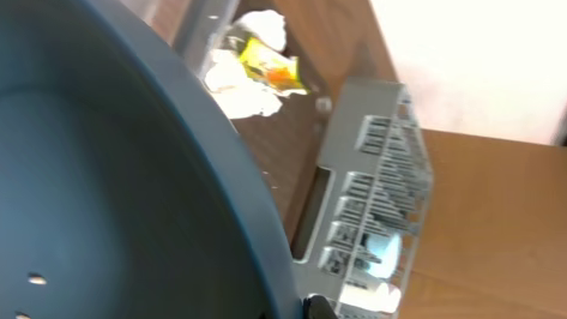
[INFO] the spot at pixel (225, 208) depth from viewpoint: 6.4 cm.
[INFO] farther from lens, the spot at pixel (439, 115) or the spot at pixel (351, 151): The spot at pixel (439, 115).
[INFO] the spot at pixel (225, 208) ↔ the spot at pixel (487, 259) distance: 102.7 cm.
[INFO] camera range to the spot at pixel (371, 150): 59.3 cm.
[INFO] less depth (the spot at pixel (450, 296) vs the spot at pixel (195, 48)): The spot at pixel (195, 48).
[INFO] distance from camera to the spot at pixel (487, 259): 92.5 cm.
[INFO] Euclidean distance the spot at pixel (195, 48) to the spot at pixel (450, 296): 86.6 cm.
